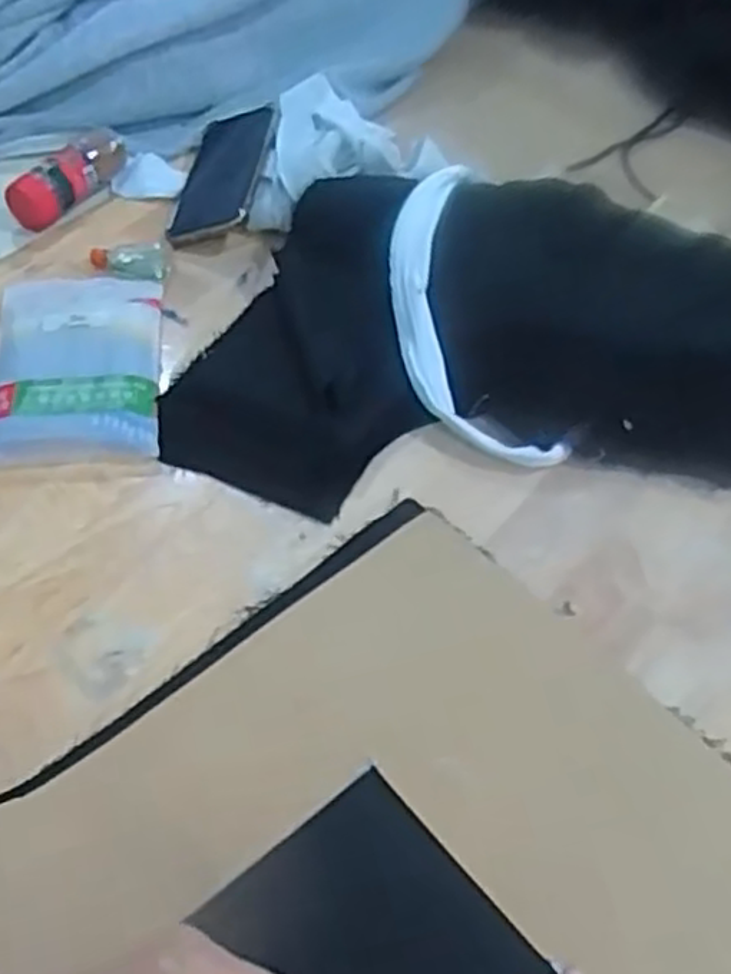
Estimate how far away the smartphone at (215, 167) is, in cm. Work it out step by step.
Opposite edges: (274, 104), (172, 246)
True size across the line of sight ≈ 14.3 cm
Apparent size = sqrt((274 - 172)^2 + (246 - 104)^2) = 175 px
Focal length ≈ 910 px
Distance = focal length * true size / apparent size = 910 * 14.3 / 175 = 74.4 cm
